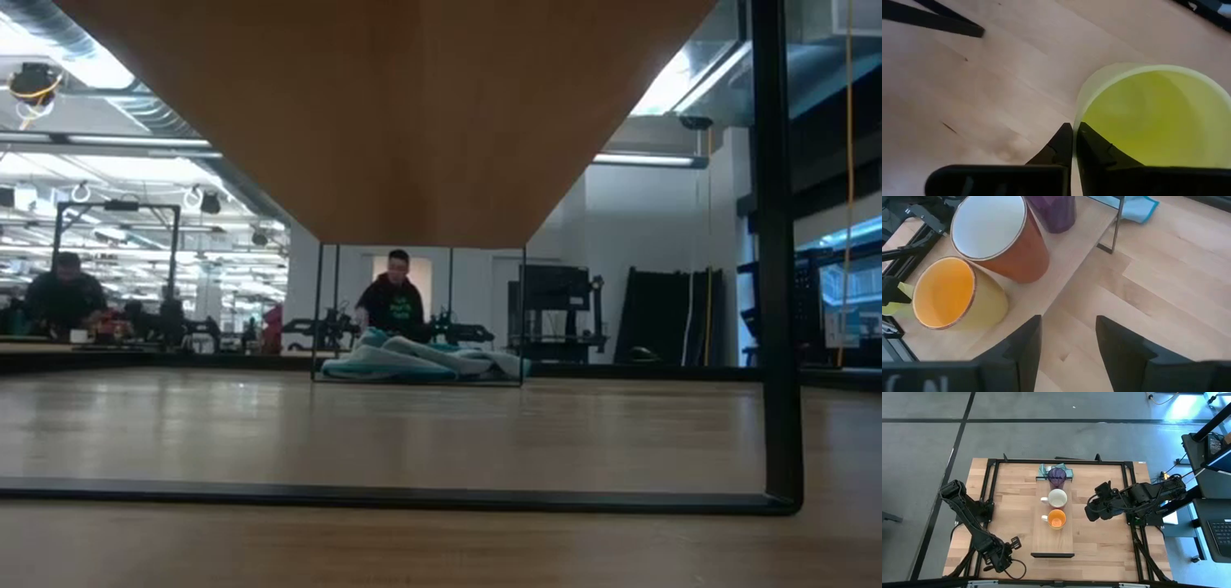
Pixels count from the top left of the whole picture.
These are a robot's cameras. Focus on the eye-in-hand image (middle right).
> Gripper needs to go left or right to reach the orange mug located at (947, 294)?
left
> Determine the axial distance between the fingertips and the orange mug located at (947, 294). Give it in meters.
0.128
